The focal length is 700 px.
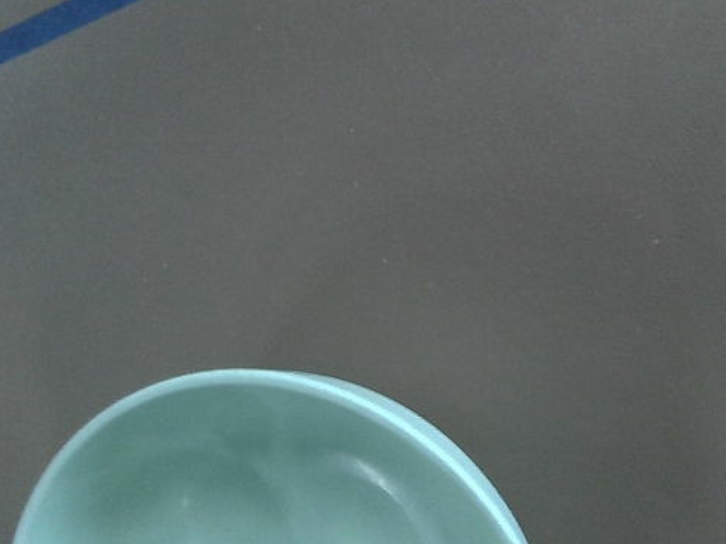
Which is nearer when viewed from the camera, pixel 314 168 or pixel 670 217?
pixel 670 217

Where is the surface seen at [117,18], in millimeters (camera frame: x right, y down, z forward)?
(-77, -80, 226)

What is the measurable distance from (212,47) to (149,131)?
1.31 inches

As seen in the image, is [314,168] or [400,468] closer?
[400,468]

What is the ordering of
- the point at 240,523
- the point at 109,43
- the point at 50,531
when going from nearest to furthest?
the point at 50,531
the point at 240,523
the point at 109,43

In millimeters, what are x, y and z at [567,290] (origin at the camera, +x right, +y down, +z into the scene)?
(55, 5, 187)

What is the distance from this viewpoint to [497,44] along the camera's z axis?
0.622 ft

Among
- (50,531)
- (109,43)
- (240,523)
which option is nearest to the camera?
(50,531)

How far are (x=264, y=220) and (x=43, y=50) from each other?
96mm

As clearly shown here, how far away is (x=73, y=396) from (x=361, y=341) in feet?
0.336

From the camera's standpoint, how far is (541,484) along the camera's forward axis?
0.192m

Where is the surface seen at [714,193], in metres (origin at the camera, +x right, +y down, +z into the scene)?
(0.090, -0.020, 0.175)

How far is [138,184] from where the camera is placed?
0.743 ft

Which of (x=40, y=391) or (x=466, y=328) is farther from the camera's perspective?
(x=40, y=391)

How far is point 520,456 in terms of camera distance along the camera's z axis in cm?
19.3

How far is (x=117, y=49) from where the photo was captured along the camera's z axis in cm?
22.6

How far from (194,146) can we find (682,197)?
14.3 cm

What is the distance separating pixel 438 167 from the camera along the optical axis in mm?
196

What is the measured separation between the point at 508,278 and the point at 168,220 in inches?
4.22

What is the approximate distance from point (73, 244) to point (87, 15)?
0.074 metres

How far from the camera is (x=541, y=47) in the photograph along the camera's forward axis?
18.6 cm

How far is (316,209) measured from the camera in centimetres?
20.8

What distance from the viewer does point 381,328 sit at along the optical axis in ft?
0.669
